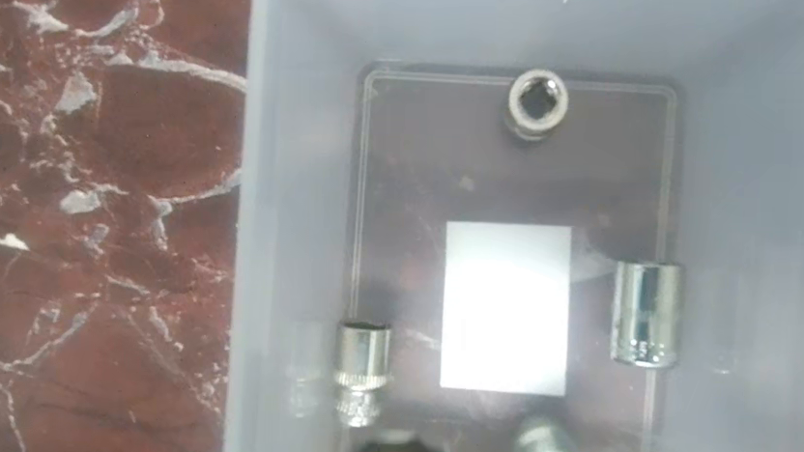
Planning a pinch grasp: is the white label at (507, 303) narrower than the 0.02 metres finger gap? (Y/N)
N
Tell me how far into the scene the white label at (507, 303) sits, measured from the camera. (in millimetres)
around 189 millimetres
